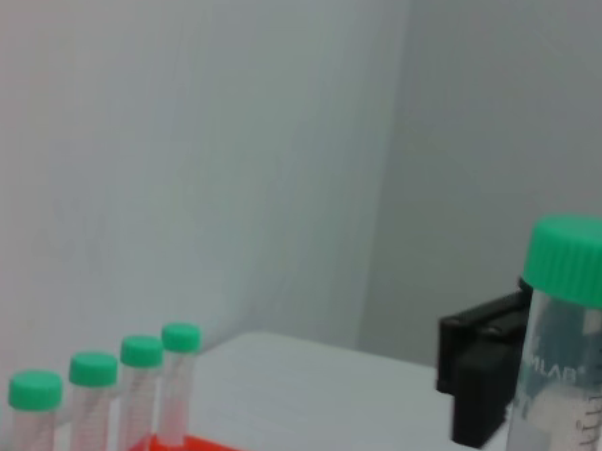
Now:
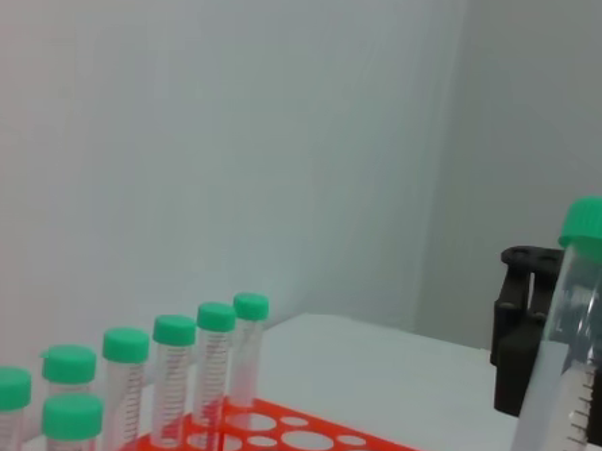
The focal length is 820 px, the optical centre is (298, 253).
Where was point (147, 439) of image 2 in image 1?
out of view
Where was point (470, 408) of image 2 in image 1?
[416, 431]
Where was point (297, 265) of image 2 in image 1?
[236, 282]
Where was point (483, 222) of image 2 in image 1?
[427, 232]
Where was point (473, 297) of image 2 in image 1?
[417, 308]
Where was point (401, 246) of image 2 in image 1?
[344, 258]
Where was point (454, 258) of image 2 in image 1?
[398, 269]
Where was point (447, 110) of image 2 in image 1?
[388, 119]
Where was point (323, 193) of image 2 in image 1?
[262, 207]
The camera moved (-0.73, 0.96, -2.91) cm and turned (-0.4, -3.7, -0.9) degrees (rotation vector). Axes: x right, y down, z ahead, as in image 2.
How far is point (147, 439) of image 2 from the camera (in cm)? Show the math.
Match in image 1: out of view, so can't triangulate
Depth ≈ 40.3 cm
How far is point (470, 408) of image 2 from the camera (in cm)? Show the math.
Match in image 1: (416, 431)
Lens distortion: small
With the camera's turn undone = (416, 431) rotated by (0.4, 3.7, 0.9) degrees = (468, 429)
Shift in y = 429 - 408 = 21 px
Pixels from centre = 429 - 253 = 176 px
Depth = (focal length · move down - pixels from centre · move ahead) / shift = (820 · 0.96 - 176 · (-2.91)) / 21 = (787.2 - (-512.16)) / 21 = 1299.36 / 21 = 61.9 cm
